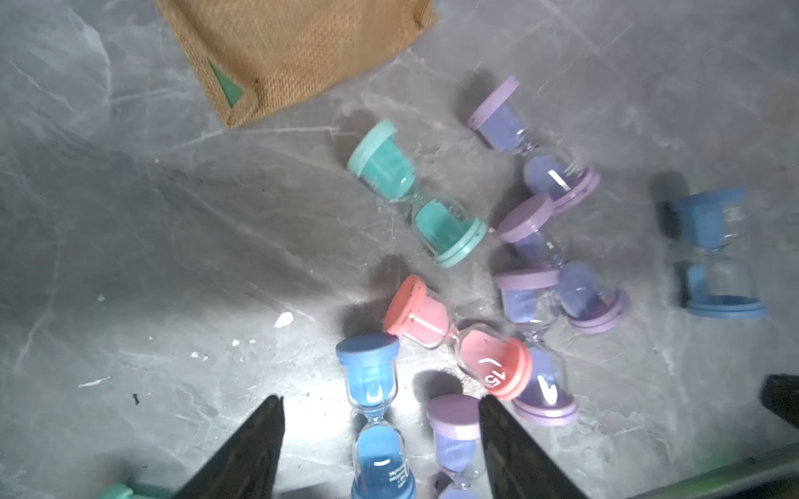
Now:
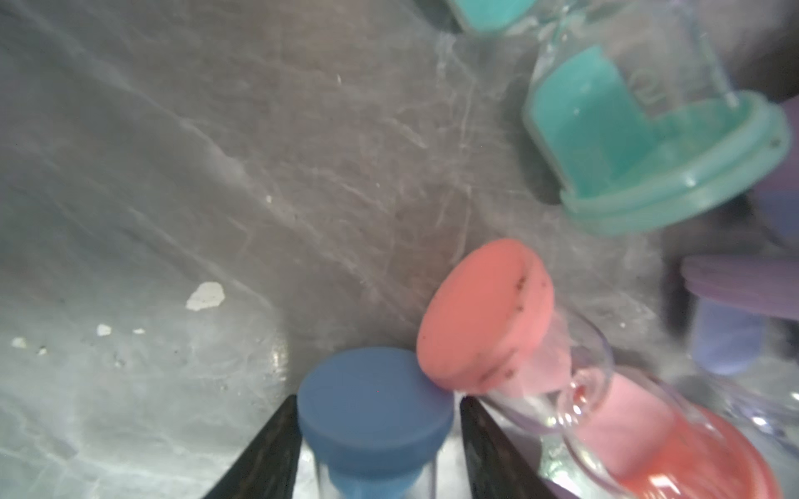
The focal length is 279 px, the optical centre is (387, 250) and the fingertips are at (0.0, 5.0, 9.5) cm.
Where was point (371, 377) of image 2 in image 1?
[365, 339]
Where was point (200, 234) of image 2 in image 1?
[281, 290]
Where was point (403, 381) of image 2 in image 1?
[378, 337]
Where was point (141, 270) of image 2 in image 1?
[254, 310]
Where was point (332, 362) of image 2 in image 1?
[347, 339]
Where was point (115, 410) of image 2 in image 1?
[239, 385]
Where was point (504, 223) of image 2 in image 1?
[416, 268]
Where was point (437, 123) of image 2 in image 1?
[381, 230]
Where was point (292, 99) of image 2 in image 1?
[320, 228]
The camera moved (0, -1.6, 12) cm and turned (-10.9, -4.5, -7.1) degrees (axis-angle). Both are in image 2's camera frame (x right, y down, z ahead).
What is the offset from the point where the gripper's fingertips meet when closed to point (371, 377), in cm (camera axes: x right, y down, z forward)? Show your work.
In image 1: (365, 339)
Lens distortion: small
Corrected for the turn = (365, 339) rotated by (10.9, 4.5, 7.1) degrees = (380, 281)
Shift in y = 281 - 377 = -96 px
Pixels from centre = 281 - 250 = 31 px
Depth = (focal length × move down - pixels from centre × move ahead) / shift = (279 × (-1.6) - 31 × 12) / (-96) = (-446.4 - 372) / (-96) = -818.4 / (-96) = 8.5 cm
Right of the camera ≈ -0.5 cm
Down from the camera ≈ 3.6 cm
Offset = (right, down, depth) - fingertips = (-0.5, 3.6, 8.5) - (0.0, 5.0, 9.5) = (-0.5, -1.4, -1.0) cm
Would the fingertips close on that exact spot? maybe
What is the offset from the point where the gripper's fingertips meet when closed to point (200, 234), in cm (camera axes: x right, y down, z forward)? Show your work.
In image 1: (281, 290)
Lens distortion: small
Corrected for the turn = (281, 290) rotated by (10.9, 4.5, 7.1) degrees = (305, 225)
Shift in x = 305 - 200 = 105 px
Pixels from centre = 305 - 387 = -82 px
Depth = (focal length × move right - pixels from centre × move ahead) / shift = (279 × 0 - (-82) × 12) / 105 = (0 - (-984)) / 105 = 984 / 105 = 9.4 cm
Right of the camera = (x - centre x) × depth / focal length = (200 - 387) × 9.4 / 279 = -6.3 cm
Down from the camera = (y - centre y) × depth / focal length = (234 - 250) × 9.4 / 279 = -0.5 cm
Offset = (right, down, depth) - fingertips = (-6.3, -0.5, 9.4) - (0.0, 5.0, 9.5) = (-6.3, -5.5, -0.1) cm
Would the fingertips close on that exact spot? no
